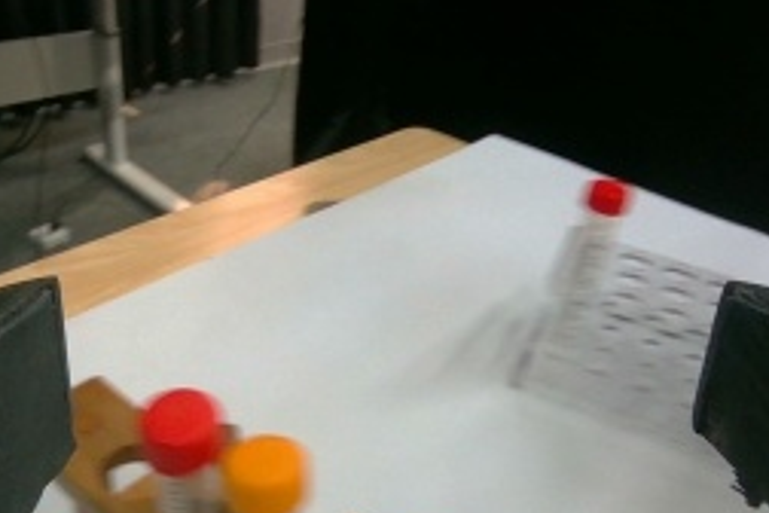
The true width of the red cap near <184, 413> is 19 millimetres.
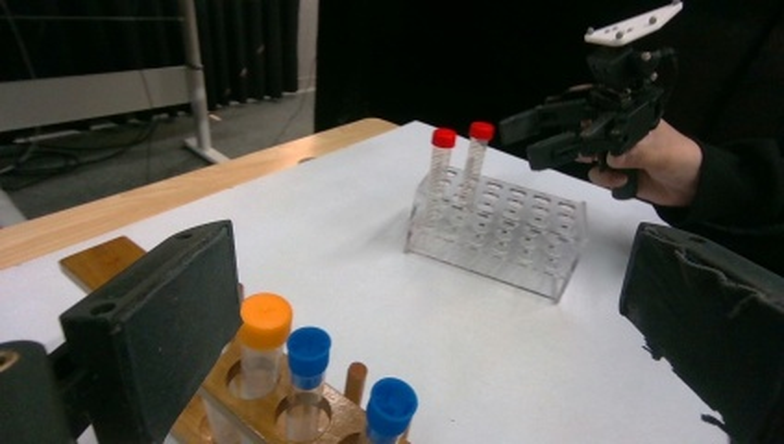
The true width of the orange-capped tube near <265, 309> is 16 millimetres.
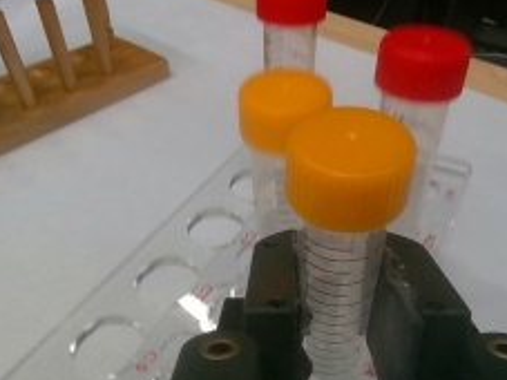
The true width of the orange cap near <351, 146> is 16 millimetres.
